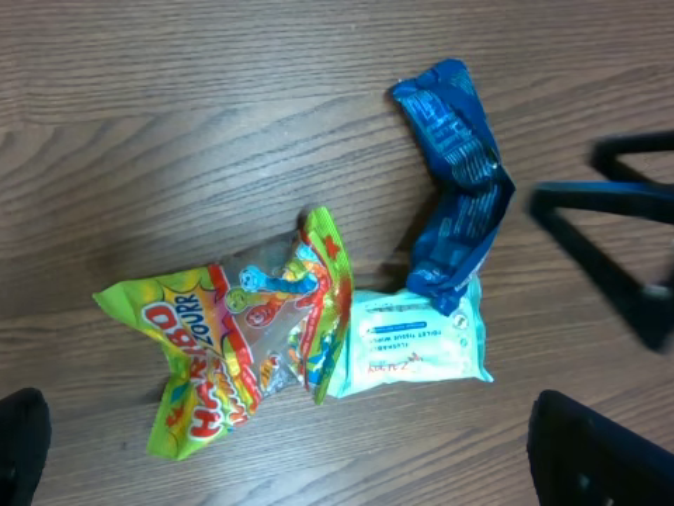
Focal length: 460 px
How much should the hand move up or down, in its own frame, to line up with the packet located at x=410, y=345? 13 cm down
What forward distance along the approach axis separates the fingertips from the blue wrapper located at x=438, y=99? around 26 cm
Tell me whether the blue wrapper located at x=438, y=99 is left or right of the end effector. right
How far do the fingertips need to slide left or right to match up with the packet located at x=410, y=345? 9 cm right
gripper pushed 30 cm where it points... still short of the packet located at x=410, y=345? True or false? false
